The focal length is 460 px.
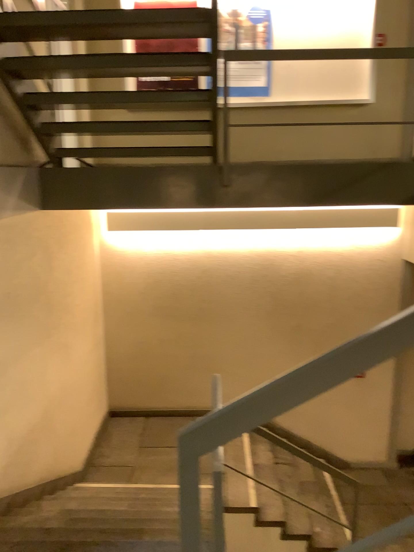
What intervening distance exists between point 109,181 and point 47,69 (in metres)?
1.15

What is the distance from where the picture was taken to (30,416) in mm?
3725

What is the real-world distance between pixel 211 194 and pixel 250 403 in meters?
3.00

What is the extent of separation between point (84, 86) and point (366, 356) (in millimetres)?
2841

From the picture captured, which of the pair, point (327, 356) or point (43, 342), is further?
point (43, 342)

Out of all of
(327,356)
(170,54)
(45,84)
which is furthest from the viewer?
(45,84)

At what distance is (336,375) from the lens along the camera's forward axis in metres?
1.11

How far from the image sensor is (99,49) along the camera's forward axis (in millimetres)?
2863

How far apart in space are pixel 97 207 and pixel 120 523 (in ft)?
7.81

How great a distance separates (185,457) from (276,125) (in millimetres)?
3157

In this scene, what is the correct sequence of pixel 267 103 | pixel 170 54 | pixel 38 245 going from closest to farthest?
pixel 170 54 < pixel 267 103 < pixel 38 245

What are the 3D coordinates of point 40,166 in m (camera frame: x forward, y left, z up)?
(3.96, 1.43, 0.90)

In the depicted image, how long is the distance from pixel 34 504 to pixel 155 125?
9.85ft

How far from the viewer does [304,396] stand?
3.68 ft

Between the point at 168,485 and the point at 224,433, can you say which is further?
the point at 168,485

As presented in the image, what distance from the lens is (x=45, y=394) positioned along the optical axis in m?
3.99

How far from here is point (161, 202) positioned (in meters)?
3.96

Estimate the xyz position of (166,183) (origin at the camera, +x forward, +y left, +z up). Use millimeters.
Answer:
(3959, 346, 748)

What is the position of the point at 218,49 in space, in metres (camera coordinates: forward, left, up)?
(2.90, -0.07, 1.39)

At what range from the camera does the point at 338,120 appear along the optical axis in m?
3.73

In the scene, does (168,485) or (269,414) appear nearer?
(269,414)

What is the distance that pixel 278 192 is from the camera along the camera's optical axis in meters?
3.93

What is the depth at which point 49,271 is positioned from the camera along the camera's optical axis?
4.07 m
